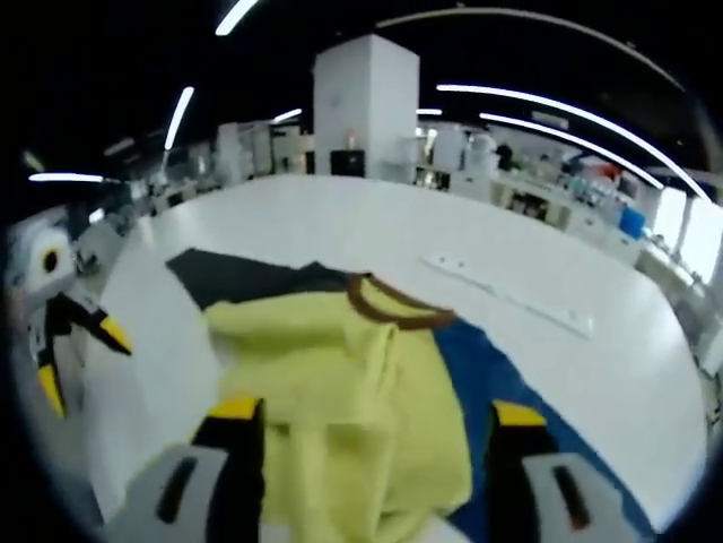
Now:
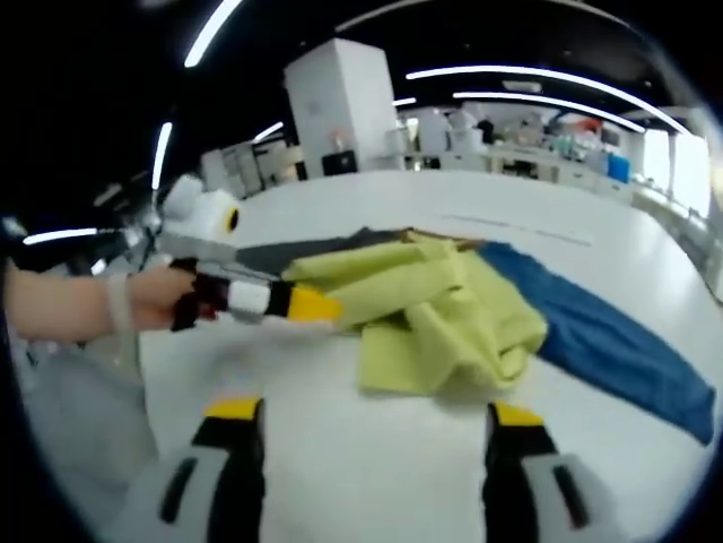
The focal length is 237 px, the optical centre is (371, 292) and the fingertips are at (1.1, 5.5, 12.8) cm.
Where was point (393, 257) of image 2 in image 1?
[311, 335]
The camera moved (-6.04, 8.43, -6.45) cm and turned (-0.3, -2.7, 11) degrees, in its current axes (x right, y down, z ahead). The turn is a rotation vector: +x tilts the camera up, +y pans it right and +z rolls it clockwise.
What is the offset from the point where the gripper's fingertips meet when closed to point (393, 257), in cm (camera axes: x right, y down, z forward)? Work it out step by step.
In image 1: (311, 335)
Lens distortion: small
Corrected for the turn = (311, 335) rotated by (0.3, 2.7, -11) degrees = (332, 343)
Parallax in y = 343 − 257 = 86 px
Pixels from centre = 343 − 292 = 51 px
Depth = (focal length × move down − pixels from centre × move ahead) / parallax = (237 × 8.43 − 51 × (-6.45)) / 86 = (1997.91 − (-328.95)) / 86 = 2326.86 / 86 = 27.1 cm
Right of the camera = (x − centre x) × depth / focal length = (393 − 371) × 27.1 / 237 = 2.5 cm
Down from the camera = (y − centre y) × depth / focal length = (257 − 292) × 27.1 / 237 = -4.0 cm
Offset = (right, down, depth) − fingertips = (2.5, -4.0, 27.1) − (1.1, 5.5, 12.8) = (1.4, -9.5, 14.3) cm
Is that point where the fingertips would close? no
